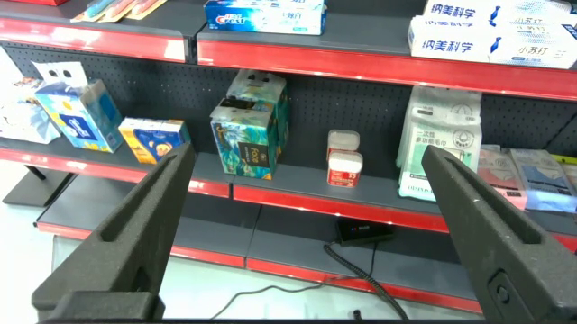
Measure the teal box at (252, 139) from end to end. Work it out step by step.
True size: about 14.5 cm
Edges: (215, 139), (277, 139)
Size in pixels = 277 - 215 = 62 px
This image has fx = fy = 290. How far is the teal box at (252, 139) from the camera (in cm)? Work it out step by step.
Depth = focal length * true size / size in pixels = 290 * 14.5 / 62 = 67.8 cm
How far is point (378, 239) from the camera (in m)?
0.98
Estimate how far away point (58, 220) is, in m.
1.00
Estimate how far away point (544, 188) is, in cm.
70.4
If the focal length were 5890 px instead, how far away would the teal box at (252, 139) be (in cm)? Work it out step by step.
Depth = focal length * true size / size in pixels = 5890 * 14.5 / 62 = 1377.5 cm
